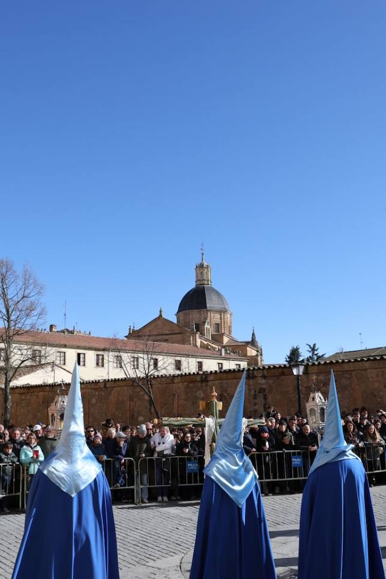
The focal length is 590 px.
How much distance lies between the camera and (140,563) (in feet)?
24.5

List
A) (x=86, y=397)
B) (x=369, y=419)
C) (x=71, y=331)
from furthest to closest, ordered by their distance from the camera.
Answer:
(x=71, y=331) → (x=86, y=397) → (x=369, y=419)

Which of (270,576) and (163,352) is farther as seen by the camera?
(163,352)

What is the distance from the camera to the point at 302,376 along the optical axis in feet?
82.1

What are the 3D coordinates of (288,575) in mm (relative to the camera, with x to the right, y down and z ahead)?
(1073, 3239, 6605)

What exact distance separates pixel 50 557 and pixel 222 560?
1.55 metres

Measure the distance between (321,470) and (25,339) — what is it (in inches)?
1922

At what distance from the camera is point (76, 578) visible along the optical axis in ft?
14.4

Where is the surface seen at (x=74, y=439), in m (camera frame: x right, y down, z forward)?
(-0.95, 1.20, 4.68)

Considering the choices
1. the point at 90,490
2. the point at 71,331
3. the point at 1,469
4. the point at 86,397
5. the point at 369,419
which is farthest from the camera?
the point at 71,331

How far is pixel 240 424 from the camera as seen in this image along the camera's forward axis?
5551mm

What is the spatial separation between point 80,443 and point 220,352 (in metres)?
66.1

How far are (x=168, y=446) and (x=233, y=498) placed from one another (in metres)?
8.47

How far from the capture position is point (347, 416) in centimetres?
1691

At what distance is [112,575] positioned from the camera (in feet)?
15.2

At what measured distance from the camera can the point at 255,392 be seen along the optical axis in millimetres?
26436

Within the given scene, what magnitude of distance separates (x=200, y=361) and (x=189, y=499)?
156 feet

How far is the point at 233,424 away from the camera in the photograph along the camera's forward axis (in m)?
5.63

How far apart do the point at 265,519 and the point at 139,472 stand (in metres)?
7.68

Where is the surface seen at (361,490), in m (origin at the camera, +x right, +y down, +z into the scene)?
(1.46, 1.75, 5.12)

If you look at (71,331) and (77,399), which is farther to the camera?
(71,331)

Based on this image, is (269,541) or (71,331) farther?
(71,331)

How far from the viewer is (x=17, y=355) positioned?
1746 inches
